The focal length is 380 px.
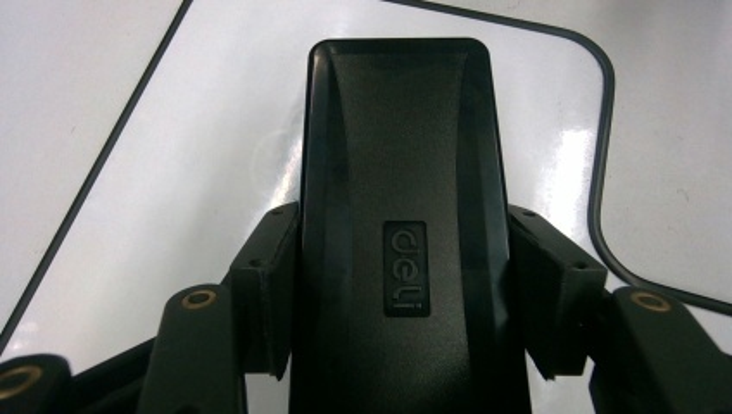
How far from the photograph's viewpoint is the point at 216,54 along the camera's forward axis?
0.141m

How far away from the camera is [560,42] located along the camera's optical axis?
13.4cm

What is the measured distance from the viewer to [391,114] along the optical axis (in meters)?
0.086

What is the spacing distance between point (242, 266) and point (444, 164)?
0.047m

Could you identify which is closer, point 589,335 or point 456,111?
point 589,335

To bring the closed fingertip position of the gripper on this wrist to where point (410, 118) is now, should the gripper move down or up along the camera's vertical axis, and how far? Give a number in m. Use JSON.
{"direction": "up", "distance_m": 0.028}

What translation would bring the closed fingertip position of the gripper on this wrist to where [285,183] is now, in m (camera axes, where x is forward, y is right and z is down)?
(0.010, -0.036, -0.015)

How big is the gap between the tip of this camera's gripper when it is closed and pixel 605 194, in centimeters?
6.8

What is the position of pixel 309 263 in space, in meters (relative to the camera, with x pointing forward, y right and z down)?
(0.077, -0.011, 0.011)

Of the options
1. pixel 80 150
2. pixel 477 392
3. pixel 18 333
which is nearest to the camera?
pixel 477 392

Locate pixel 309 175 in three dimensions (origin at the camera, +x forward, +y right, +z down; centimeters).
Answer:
(8.2, -1.2, -0.7)

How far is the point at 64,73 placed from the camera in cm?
14.7

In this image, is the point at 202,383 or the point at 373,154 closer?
the point at 202,383

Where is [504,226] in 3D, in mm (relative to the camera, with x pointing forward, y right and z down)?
(79, 29, 4)

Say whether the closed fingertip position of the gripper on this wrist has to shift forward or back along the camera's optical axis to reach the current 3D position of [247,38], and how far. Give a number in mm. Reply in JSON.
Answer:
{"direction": "forward", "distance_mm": 29}

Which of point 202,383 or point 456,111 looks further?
point 456,111

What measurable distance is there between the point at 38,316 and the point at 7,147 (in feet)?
0.223

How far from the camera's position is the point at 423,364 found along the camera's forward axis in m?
0.071

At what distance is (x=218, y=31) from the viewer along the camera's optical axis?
0.144 meters

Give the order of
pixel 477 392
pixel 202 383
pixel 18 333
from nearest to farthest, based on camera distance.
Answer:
pixel 202 383
pixel 477 392
pixel 18 333

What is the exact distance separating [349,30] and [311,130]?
74 mm

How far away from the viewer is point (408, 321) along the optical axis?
2.88 inches

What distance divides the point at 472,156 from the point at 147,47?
138mm

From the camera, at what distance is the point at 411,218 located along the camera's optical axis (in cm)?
7.9

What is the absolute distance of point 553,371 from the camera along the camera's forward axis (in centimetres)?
6.7

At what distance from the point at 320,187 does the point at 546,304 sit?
5.0 cm

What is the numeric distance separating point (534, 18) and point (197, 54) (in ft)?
0.422
